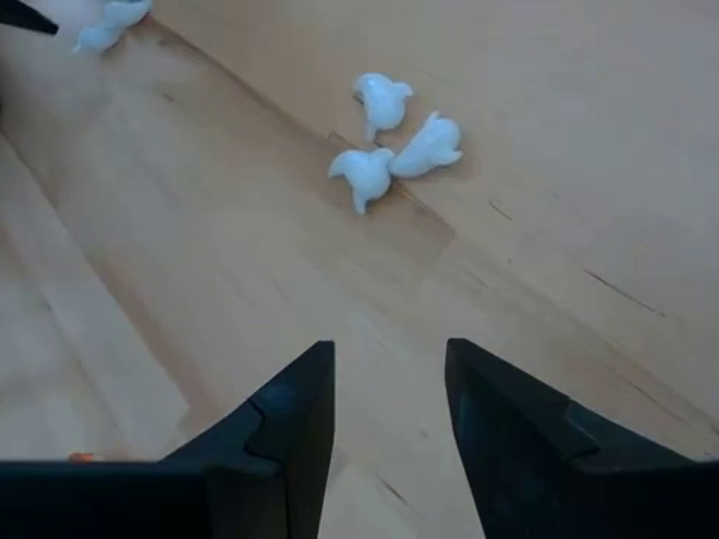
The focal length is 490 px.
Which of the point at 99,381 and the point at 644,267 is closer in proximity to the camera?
the point at 644,267

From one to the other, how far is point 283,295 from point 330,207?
0.139ft

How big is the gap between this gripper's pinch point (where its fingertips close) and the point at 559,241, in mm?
76

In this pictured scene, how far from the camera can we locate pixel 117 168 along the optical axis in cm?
28.0

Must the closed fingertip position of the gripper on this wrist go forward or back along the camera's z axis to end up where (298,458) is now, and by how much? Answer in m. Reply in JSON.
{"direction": "back", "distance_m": 0.048}

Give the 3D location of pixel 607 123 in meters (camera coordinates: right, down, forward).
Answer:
(0.076, -0.045, 0.151)

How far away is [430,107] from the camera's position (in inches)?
7.17

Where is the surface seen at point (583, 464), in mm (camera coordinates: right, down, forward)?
(26, 23, 58)

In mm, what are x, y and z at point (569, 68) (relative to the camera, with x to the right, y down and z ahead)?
(68, -65, 159)

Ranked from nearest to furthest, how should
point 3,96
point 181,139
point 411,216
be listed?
point 411,216 < point 181,139 < point 3,96

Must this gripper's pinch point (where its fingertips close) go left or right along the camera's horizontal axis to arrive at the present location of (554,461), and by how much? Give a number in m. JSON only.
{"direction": "right", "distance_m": 0.017}

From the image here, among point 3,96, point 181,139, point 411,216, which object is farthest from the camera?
point 3,96

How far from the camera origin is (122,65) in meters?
0.291

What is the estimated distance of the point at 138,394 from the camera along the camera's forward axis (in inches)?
9.71

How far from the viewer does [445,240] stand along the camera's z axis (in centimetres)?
17.3

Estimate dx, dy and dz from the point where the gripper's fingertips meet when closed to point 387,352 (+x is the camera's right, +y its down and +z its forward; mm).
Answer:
(2, 11, 69)

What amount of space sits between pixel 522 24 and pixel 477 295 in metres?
0.095

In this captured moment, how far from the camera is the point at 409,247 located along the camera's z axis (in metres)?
0.180

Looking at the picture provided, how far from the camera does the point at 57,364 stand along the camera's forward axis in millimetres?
287

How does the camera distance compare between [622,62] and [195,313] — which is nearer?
[622,62]

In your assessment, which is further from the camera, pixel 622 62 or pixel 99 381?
pixel 99 381

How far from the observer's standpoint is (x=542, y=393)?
0.257 feet

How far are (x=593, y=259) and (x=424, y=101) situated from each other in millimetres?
84

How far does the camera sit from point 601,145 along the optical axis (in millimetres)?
151

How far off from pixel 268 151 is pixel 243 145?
0.017 m

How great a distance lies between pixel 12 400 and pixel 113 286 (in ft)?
0.407

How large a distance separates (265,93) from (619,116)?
0.149 m
